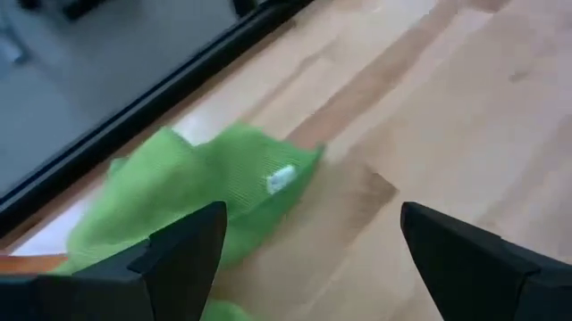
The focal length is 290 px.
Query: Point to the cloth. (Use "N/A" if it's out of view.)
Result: x=178, y=183
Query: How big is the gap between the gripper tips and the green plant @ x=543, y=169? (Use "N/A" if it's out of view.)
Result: N/A
